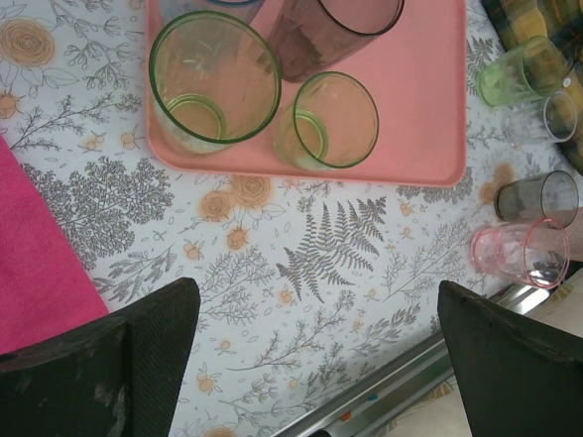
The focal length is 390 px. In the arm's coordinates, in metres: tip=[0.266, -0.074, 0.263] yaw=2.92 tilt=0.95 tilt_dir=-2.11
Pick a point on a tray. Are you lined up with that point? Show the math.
Tray: at (412, 73)
Going straight down, the gripper lands at: (215, 259)
Gap right in the picture ≈ 0.236 m
Gap up in the picture ≈ 0.225 m
Picture right, in the arm's axes = (cos(yaw), sin(yaw)) = (cos(2.92), sin(2.92)) = (-0.976, 0.220)
Picture up, in the arm's axes = (-sin(yaw), cos(yaw)) = (-0.220, -0.976)
Move = gap right * picture right + gap up * picture up = 0.236 * (-0.976, 0.220) + 0.225 * (-0.220, -0.976) = (-0.280, -0.168) m
New position = tip + move = (0.266, -0.074) + (-0.280, -0.168) = (-0.014, -0.242) m
Distance to move = sqrt((-0.280)^2 + (-0.168)^2) = 0.327 m
Lined up (within 0.02 m)? 0.327 >= 0.02, so no
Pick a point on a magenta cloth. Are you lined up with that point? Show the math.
Magenta cloth: at (50, 296)
Going straight down, the gripper lands at: (215, 259)
Gap right in the picture ≈ -0.136 m
Gap up in the picture ≈ -0.026 m
Picture right, in the arm's axes = (cos(yaw), sin(yaw)) = (cos(2.92), sin(2.92)) = (-0.976, 0.220)
Picture up, in the arm's axes = (-sin(yaw), cos(yaw)) = (-0.220, -0.976)
Move = gap right * picture right + gap up * picture up = -0.136 * (-0.976, 0.220) + (-0.026) * (-0.220, -0.976) = (0.138, -0.005) m
New position = tip + move = (0.266, -0.074) + (0.138, -0.005) = (0.404, -0.079) m
Distance to move = sqrt(0.138^2 + (-0.005)^2) = 0.138 m
Lined up (within 0.02 m)? 0.138 >= 0.02, so no
